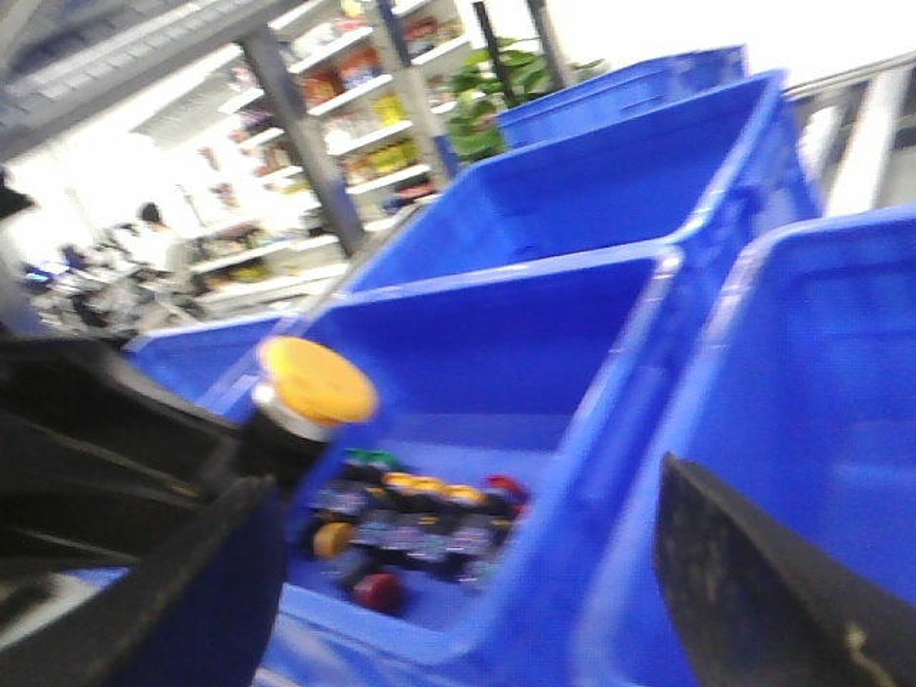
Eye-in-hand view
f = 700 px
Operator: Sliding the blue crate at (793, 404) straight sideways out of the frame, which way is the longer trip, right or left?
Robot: left
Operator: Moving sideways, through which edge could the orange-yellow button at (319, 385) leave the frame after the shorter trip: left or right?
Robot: left
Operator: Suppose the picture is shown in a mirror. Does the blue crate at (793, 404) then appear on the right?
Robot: no
